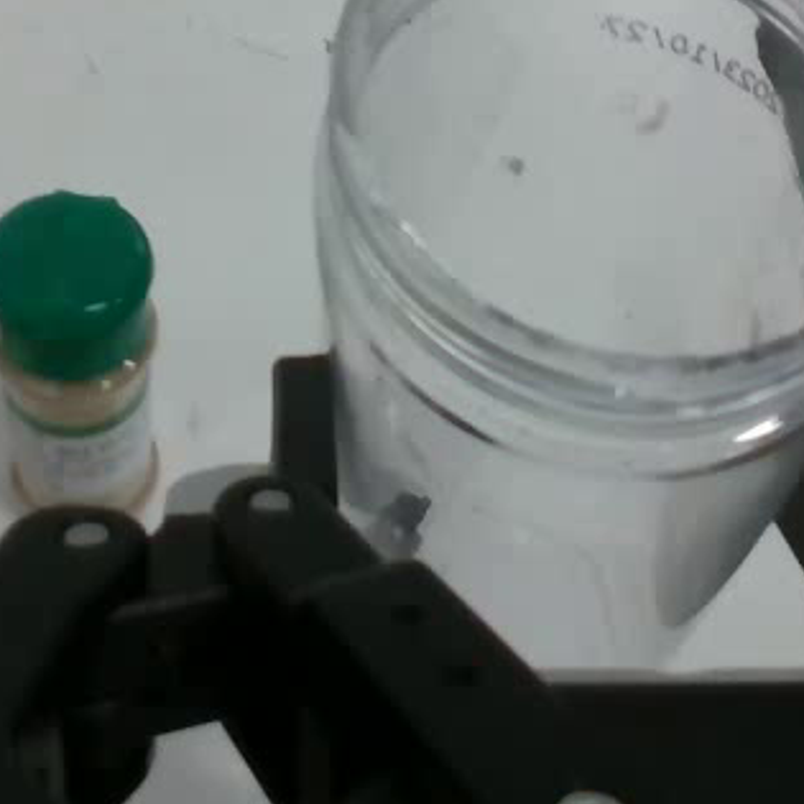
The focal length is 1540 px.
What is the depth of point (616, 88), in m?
0.178
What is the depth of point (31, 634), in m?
0.124
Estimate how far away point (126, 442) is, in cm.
36.3
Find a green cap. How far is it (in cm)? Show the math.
Pixel: (67, 264)
Edges: (66, 192), (66, 379)
Apparent span = 379 - 192 = 187 px
Physical span ≈ 4.0 cm
Depth = focal length * physical span / apparent span = 1540 * 4.0 / 187 = 32.9 cm
